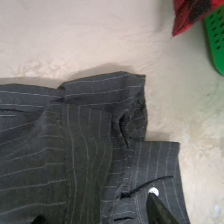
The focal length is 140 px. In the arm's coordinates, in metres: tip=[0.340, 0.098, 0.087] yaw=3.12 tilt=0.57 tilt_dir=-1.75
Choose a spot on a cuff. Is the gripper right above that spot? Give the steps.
Cuff: at (157, 169)
Where the gripper would land: (98, 175)
Error right in the picture ≈ 0.066 m
Error up in the picture ≈ 0.007 m
Picture right, in the arm's axes = (cos(yaw), sin(yaw)) = (cos(3.12), sin(3.12)) = (-1.000, 0.022)
Picture up, in the arm's axes = (-sin(yaw), cos(yaw)) = (-0.022, -1.000)
Move = error right × picture right + error up × picture up = 0.066 × (-1.000, 0.022) + 0.007 × (-0.022, -1.000) = (-0.066, -0.006) m
New position = tip + move = (0.340, 0.098) + (-0.066, -0.006) = (0.274, 0.092) m
Length of the move = √((-0.066)² + (-0.006)²) = 0.066 m
Lined up (within 0.02 m)? 0.066 ≥ 0.02, so no
